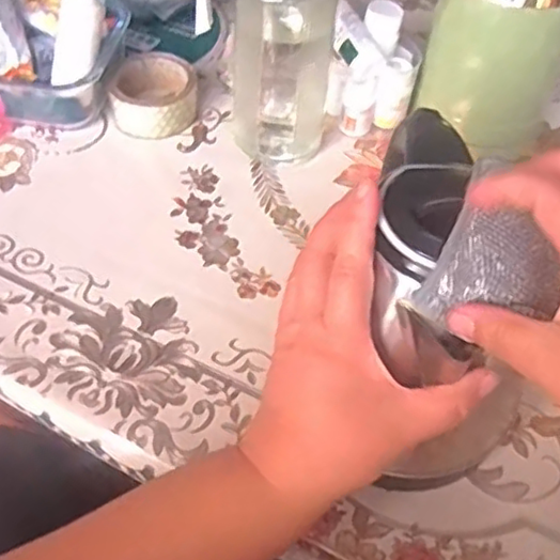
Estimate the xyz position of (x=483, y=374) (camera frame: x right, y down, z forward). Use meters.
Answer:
(0.104, 0.048, 0.346)

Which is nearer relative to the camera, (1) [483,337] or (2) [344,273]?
(1) [483,337]

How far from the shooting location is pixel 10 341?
0.500 metres

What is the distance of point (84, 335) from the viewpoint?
51.1 cm

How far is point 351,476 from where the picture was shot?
1.096 feet

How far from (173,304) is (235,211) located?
0.114m

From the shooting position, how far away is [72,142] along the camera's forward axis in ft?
2.121

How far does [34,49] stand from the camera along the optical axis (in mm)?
626

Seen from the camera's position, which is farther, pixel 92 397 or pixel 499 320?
pixel 92 397

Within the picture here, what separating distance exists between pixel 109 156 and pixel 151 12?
210mm

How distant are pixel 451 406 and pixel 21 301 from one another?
1.125ft

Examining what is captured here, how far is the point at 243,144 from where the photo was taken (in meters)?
0.646

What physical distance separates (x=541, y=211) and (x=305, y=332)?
133mm

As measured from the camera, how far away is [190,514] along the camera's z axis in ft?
1.057

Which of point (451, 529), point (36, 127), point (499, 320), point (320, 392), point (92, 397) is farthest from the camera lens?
point (36, 127)

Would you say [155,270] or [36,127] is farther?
[36,127]

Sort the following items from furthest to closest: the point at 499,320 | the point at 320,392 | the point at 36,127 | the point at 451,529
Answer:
the point at 36,127 > the point at 451,529 > the point at 320,392 > the point at 499,320

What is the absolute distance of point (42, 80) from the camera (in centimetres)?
62.5

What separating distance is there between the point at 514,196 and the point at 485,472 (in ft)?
0.759

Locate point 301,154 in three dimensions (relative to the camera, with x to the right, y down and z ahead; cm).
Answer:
(2.1, -12.2, 64.9)

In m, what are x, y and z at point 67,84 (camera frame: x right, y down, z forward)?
(-0.193, -0.178, 0.615)

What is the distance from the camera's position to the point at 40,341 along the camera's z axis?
0.503 m

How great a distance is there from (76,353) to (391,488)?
0.794 ft
